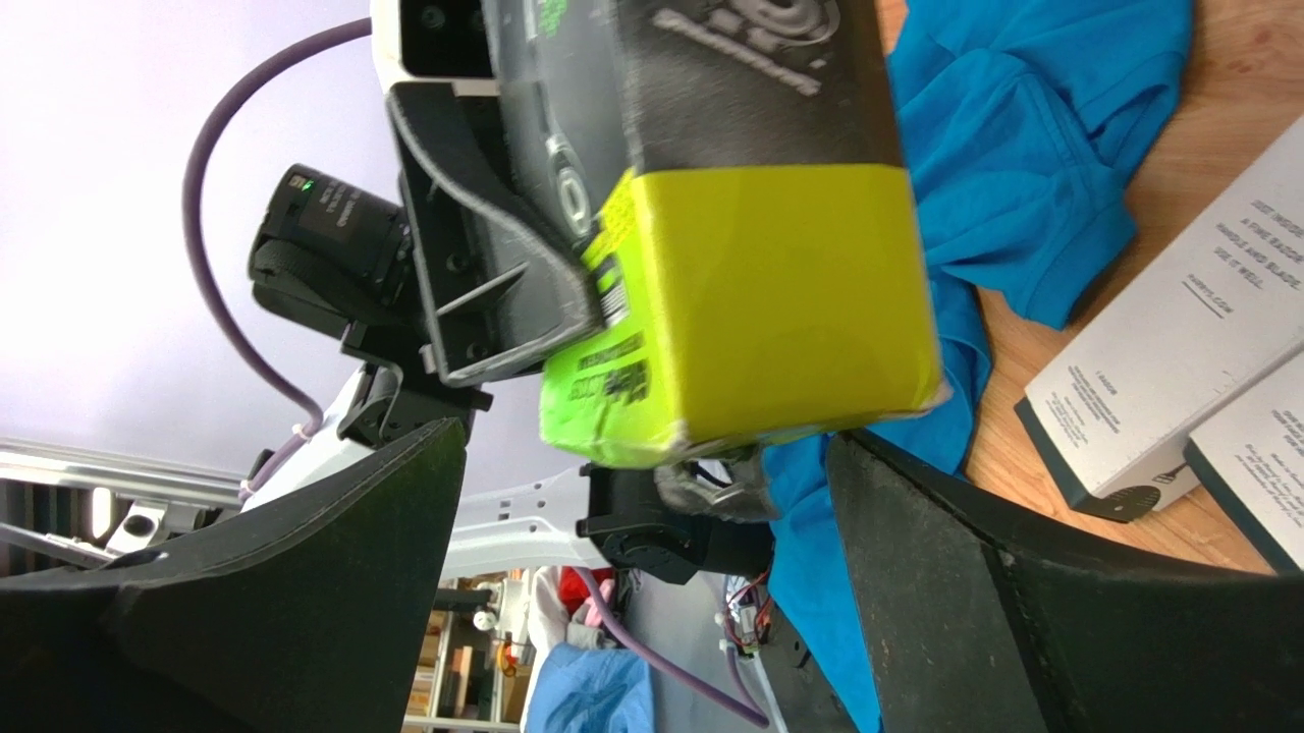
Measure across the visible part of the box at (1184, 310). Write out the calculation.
Physical span ≈ 5.3 cm
Edges: (1144, 270), (1253, 381)
Span in pixels = √((1253 - 1144)² + (381 - 270)²) = 156 px
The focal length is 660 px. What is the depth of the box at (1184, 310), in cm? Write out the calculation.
Distance from the camera = focal length · physical span / span in pixels = 660 · 5.3 / 156 = 22.4 cm
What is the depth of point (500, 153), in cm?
21.3
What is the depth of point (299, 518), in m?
0.092
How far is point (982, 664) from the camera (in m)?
0.081
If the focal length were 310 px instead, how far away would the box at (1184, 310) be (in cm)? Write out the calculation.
Distance from the camera = focal length · physical span / span in pixels = 310 · 5.3 / 156 = 10.5 cm
